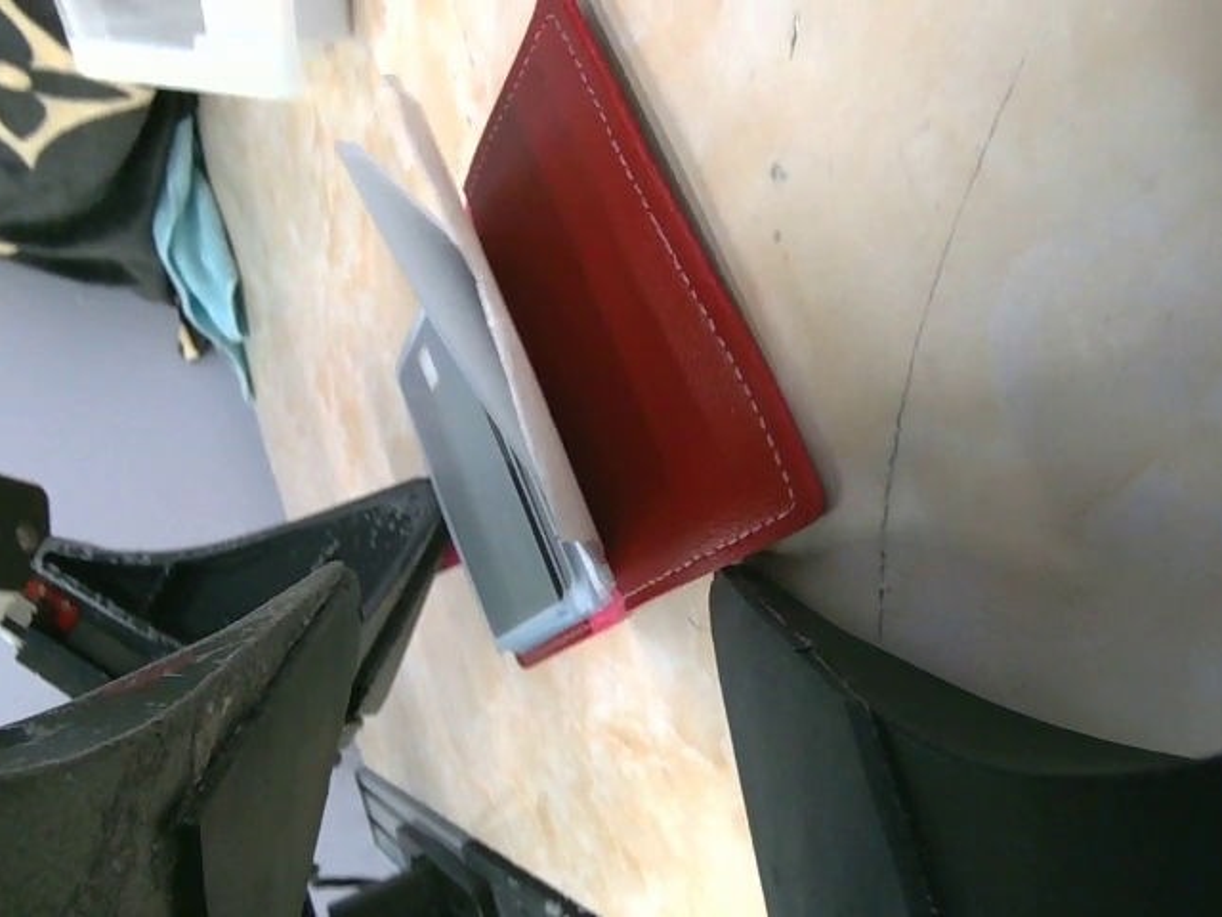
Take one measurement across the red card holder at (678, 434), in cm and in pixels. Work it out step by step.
Real span ≈ 10.7 cm
Opposite edges: (515, 66), (730, 560)
Span in the image = √((730 − 515)² + (560 − 66)²) = 539 px
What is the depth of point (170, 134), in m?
0.591
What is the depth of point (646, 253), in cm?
14.3
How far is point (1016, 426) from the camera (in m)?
0.095
